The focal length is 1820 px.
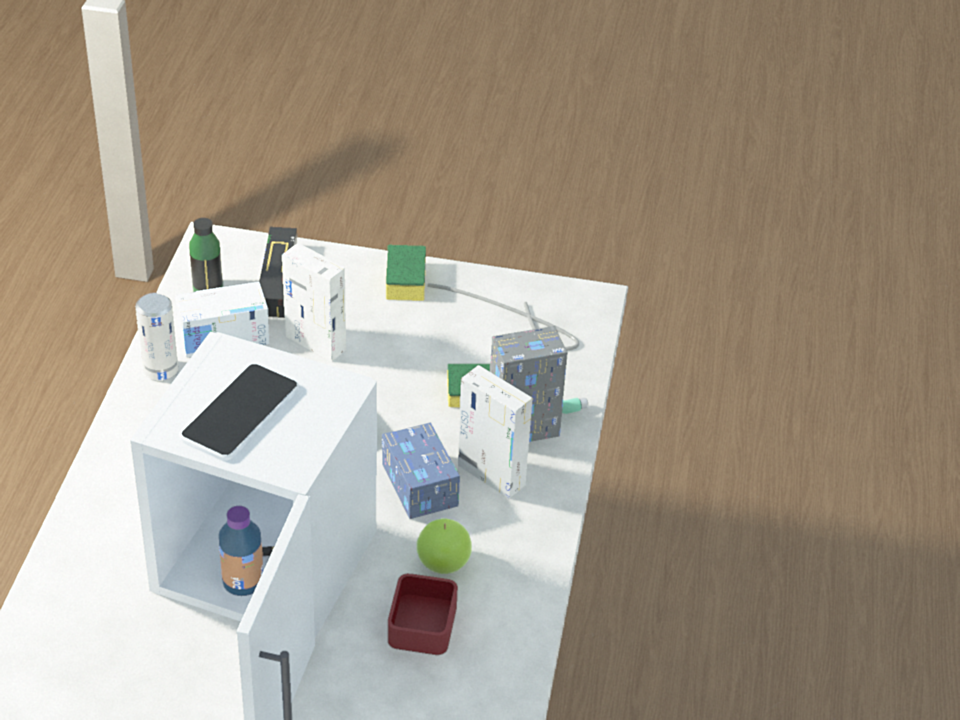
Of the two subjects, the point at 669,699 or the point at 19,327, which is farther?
the point at 19,327

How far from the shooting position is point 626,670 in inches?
128.32

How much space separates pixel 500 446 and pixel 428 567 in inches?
7.99

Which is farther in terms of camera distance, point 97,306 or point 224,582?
point 97,306

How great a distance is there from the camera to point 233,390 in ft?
7.554

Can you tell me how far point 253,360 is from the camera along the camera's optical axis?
2357 mm

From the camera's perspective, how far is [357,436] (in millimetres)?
2323

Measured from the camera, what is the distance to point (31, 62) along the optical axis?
4606 mm

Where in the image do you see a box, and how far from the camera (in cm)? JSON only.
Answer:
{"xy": [314, 302], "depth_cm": 272.3}

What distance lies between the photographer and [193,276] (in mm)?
2857

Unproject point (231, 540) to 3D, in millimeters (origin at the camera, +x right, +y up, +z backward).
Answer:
(-320, -233, -2351)

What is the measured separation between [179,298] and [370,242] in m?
1.389

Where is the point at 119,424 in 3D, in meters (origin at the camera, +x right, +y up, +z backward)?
(-0.526, -0.094, -2.664)

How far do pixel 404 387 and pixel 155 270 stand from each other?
4.705 feet

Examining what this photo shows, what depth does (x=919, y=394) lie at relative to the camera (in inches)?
150.54

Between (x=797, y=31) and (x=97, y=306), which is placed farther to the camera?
(x=797, y=31)

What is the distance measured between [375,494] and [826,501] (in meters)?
1.386

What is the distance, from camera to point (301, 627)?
7.474 ft
